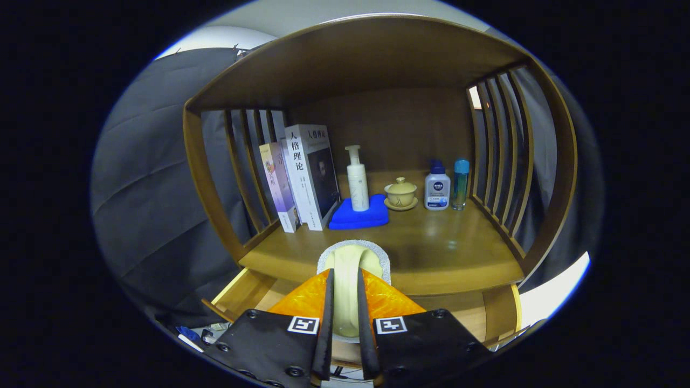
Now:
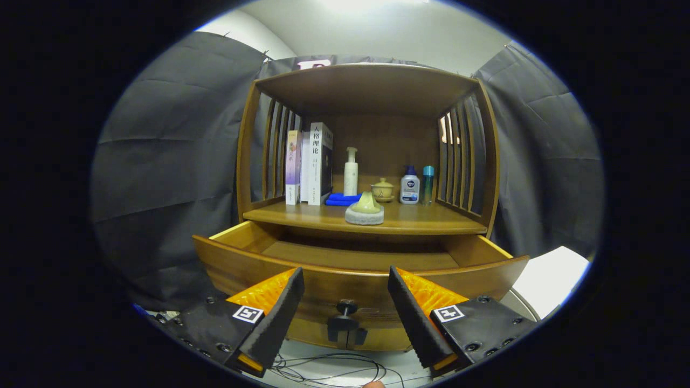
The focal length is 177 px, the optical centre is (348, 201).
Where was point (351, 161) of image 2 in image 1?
[354, 163]
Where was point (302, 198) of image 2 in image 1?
[302, 220]
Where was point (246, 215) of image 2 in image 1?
[242, 263]
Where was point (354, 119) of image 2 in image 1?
[350, 99]
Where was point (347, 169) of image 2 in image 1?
[352, 175]
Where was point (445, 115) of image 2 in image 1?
[478, 86]
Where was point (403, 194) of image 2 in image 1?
[428, 199]
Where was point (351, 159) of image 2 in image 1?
[354, 161]
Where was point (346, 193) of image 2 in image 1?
[354, 205]
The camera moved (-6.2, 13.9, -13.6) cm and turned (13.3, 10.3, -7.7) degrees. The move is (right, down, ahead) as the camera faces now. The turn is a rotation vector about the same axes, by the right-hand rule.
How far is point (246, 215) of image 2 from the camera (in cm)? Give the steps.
Match in image 1: (242, 263)
Lens distortion: too large to triangulate
Depth ~ 34.6 cm
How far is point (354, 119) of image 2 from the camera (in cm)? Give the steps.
Match in image 1: (350, 99)
Lens distortion: too large to triangulate
Depth ~ 61.4 cm
